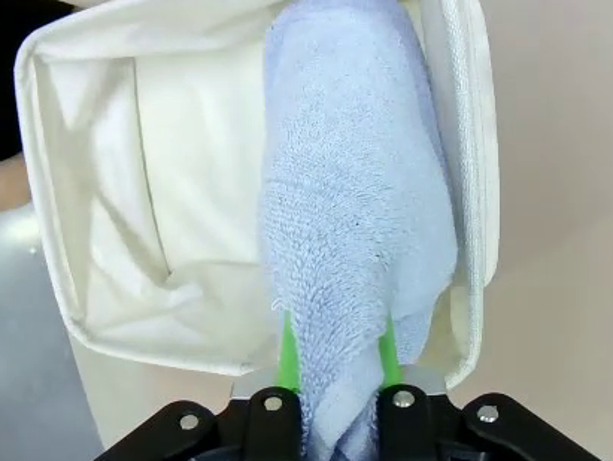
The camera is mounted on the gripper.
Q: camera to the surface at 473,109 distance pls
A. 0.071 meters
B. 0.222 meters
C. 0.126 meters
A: B
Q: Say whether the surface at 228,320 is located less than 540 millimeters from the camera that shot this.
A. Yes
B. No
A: A
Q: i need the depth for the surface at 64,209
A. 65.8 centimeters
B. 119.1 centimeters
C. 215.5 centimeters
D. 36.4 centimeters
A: D
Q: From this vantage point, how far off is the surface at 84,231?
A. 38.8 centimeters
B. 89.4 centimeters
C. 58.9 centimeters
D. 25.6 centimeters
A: A
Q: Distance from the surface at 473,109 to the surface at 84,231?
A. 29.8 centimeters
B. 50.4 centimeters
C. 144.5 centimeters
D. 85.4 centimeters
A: A
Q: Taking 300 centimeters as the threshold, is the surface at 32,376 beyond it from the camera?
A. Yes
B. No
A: B
